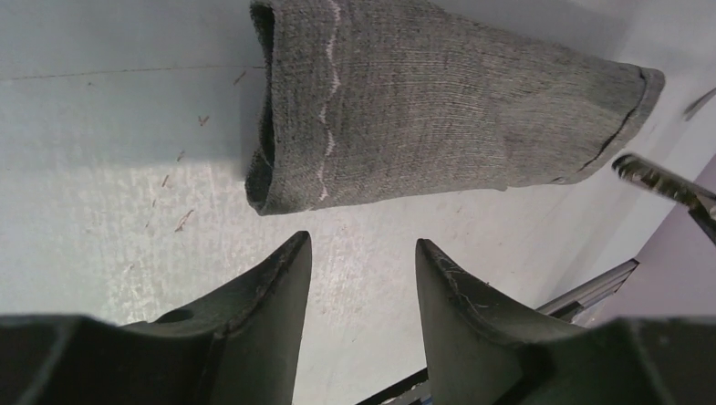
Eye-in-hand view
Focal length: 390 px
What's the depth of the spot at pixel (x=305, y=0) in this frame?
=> The camera is separated from the spot at pixel (x=305, y=0) by 107 millimetres.
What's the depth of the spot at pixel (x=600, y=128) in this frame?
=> The camera is separated from the spot at pixel (x=600, y=128) by 235 millimetres.
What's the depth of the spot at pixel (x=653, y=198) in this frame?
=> The camera is separated from the spot at pixel (x=653, y=198) by 536 millimetres.
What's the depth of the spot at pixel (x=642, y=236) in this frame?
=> The camera is separated from the spot at pixel (x=642, y=236) by 641 millimetres.
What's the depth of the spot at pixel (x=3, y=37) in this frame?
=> The camera is separated from the spot at pixel (x=3, y=37) by 98 millimetres.
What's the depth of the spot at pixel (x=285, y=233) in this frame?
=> The camera is separated from the spot at pixel (x=285, y=233) by 190 millimetres.
